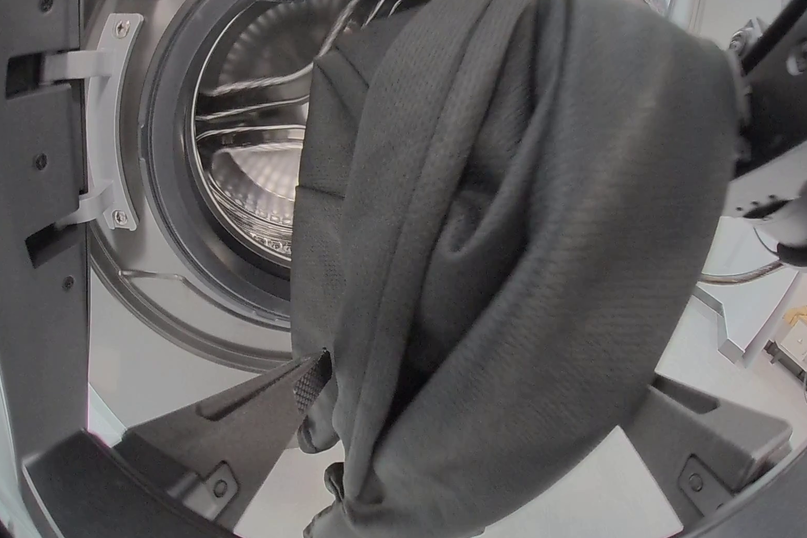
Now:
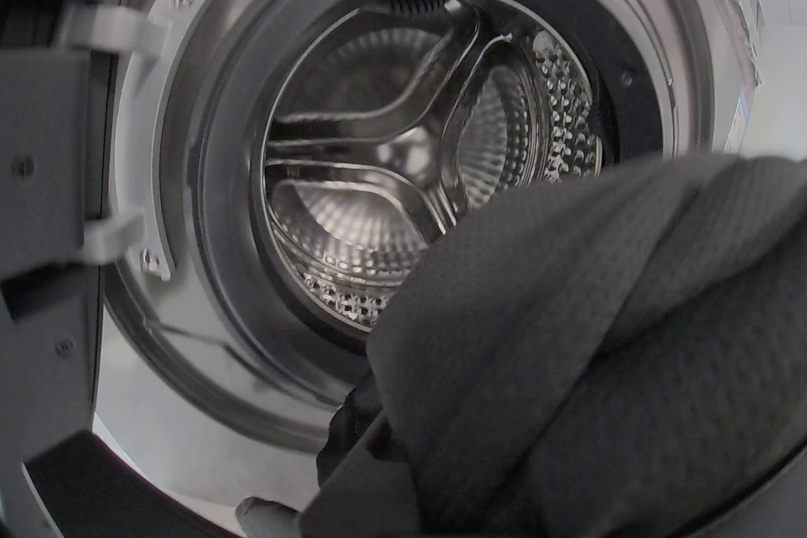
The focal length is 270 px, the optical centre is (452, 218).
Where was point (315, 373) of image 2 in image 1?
[254, 293]
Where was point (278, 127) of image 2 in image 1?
[208, 101]
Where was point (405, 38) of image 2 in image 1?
[323, 1]
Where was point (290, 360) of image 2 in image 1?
[233, 283]
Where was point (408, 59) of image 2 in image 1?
[326, 18]
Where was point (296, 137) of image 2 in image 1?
[228, 107]
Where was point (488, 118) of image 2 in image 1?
hidden
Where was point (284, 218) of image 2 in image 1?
[226, 185]
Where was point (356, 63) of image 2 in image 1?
[276, 30]
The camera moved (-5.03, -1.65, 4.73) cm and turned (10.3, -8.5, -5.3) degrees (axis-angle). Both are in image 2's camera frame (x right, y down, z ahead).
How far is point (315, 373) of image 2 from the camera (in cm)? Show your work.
Same point in image 1: (254, 293)
Lens distortion: too large to triangulate
Estimated depth ≈ 14.1 cm
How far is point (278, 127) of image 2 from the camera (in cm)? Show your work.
Same point in image 1: (208, 101)
Lens distortion: too large to triangulate
Estimated depth ≈ 32.5 cm
